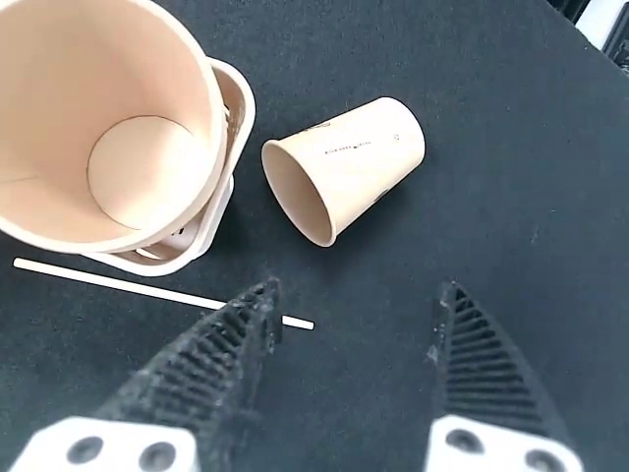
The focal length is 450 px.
(1) How much more distant from the viewpoint is pixel column 527, row 206 than pixel column 368, row 130 in centimetres? Format: JSON
Solution: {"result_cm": 8.2}
(2) Pixel column 368, row 130 from pixel column 283, row 238, distance in centimetres? Format: JSON
Solution: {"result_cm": 9.4}
(3) In terms of distance to the camera, which is greater: pixel column 51, row 123 or pixel column 188, row 161? Format: JSON
Solution: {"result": "pixel column 188, row 161"}
(4) Let me know the depth of pixel column 217, row 231. (in centimetres) Format: JSON
Solution: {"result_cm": 30.3}
